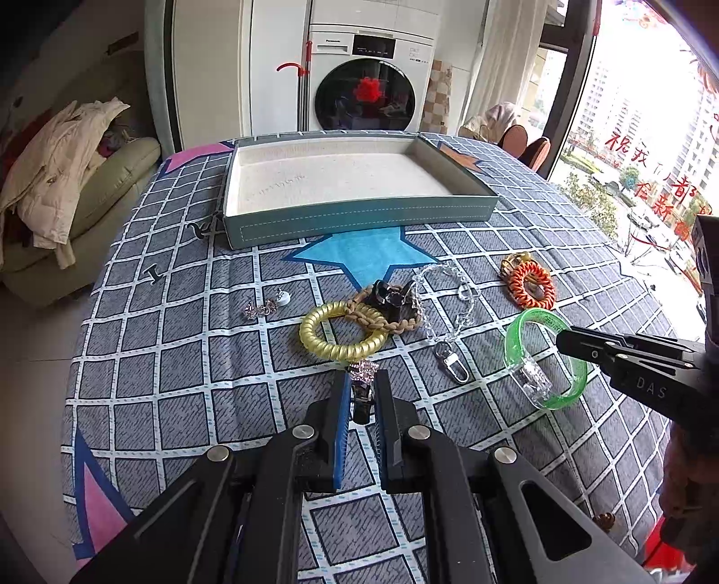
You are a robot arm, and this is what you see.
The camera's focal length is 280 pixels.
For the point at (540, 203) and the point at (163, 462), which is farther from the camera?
the point at (540, 203)
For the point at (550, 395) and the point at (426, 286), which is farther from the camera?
the point at (426, 286)
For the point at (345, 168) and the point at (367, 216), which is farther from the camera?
the point at (345, 168)
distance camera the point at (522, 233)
about 29.8 cm
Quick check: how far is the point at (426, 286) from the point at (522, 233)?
about 18.3 cm
